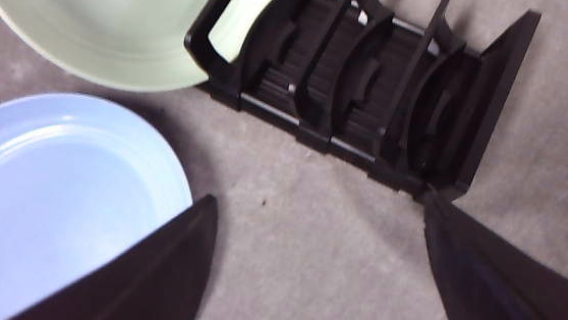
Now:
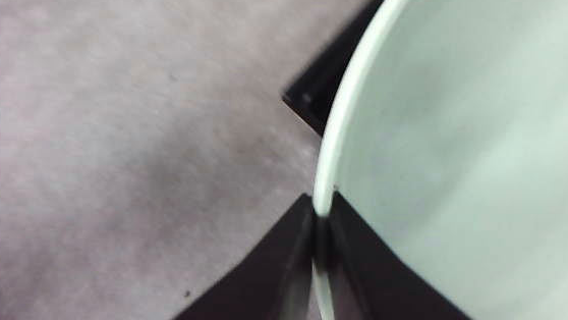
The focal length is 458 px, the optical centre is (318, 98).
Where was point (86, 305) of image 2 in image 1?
out of view
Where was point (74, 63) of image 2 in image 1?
out of view
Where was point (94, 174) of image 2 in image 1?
out of view
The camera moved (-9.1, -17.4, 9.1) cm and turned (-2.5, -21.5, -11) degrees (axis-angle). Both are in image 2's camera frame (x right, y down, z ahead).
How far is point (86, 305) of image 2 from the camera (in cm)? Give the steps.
Match in image 1: out of view, so can't triangulate
Depth by eye ≈ 35.2 cm
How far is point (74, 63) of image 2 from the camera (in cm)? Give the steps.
Match in image 1: out of view, so can't triangulate
Depth by eye ≈ 44.2 cm
